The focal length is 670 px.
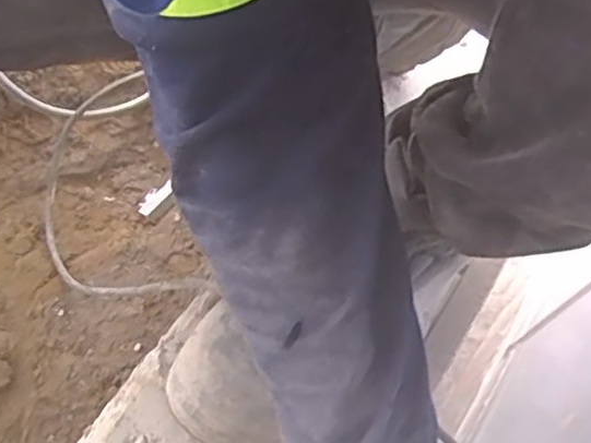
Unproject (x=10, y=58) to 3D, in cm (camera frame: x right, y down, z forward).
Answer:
(-19.6, -11.2, 44.6)

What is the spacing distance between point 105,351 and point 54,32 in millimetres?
276

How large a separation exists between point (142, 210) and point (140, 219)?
1.2 cm

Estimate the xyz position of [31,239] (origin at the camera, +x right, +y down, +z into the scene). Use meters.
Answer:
(-0.263, 0.017, 0.634)

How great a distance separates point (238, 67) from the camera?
260mm

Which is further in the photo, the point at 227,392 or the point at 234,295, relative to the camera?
the point at 227,392

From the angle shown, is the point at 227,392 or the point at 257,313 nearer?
the point at 257,313

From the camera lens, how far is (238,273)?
299 mm

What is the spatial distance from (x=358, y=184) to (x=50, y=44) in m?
0.261

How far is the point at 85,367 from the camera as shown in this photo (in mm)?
555

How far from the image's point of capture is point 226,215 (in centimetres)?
28.9

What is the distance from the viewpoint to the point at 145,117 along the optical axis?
0.736 m

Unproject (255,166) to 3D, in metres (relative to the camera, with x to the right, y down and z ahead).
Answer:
(-0.018, -0.023, 0.283)

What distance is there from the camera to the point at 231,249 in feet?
0.968

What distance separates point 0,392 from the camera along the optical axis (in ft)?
1.758

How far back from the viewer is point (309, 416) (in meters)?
0.308

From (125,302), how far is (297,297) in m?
0.348

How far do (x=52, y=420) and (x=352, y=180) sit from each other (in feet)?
1.232

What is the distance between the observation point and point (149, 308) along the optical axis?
59.9 centimetres

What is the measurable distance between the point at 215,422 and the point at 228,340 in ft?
0.165
